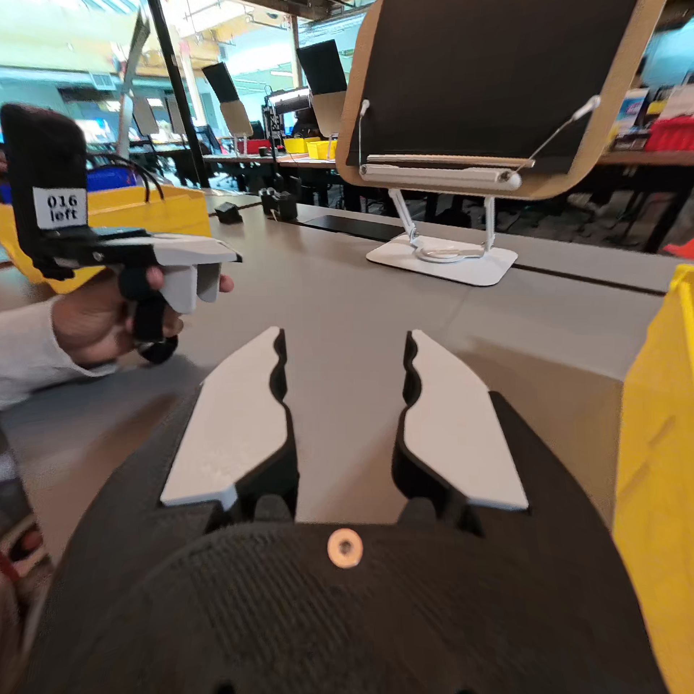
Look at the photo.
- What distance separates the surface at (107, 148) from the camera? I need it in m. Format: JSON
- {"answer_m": 4.05}
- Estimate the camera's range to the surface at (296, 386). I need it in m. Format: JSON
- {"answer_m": 0.27}
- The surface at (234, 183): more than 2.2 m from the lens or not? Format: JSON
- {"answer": true}
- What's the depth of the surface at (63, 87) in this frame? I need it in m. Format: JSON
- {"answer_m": 4.44}
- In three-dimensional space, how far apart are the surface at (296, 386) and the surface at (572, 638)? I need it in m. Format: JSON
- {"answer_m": 0.25}
